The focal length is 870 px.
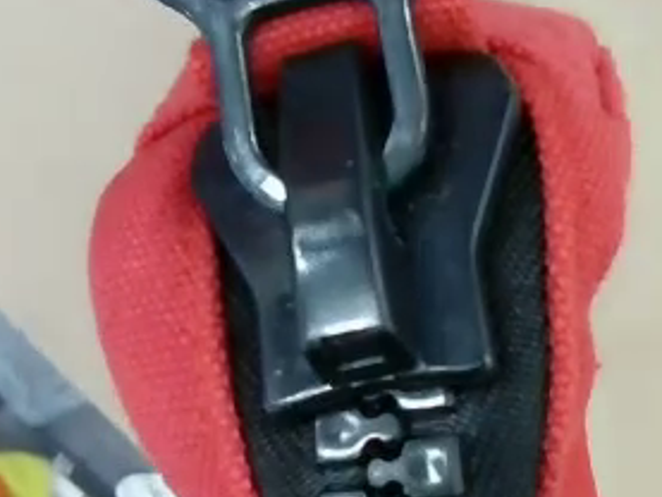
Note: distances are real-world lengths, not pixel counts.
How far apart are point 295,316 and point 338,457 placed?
0.013 metres

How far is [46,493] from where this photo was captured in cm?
145.7

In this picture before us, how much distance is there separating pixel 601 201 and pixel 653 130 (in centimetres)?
27.7

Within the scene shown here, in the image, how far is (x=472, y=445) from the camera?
2.87 inches

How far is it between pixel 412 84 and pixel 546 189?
1.7cm

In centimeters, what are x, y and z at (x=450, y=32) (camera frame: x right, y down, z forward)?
(1.3, -2.4, 9.3)

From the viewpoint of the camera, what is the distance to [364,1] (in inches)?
3.39

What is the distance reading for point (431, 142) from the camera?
82mm

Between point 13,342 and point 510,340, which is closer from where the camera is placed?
point 510,340

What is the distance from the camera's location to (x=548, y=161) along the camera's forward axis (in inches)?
3.40

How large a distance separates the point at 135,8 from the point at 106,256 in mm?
295

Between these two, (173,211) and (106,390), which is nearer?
(173,211)

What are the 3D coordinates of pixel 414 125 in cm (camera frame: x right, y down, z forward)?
(0.8, -1.2, 8.1)

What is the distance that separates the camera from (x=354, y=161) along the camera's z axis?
0.076 meters

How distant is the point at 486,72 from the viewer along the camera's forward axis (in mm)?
85

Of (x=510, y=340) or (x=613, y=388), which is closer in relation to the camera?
(x=510, y=340)

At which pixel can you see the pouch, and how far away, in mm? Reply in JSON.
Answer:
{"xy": [156, 302], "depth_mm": 87}

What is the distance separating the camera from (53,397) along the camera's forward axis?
1542 mm
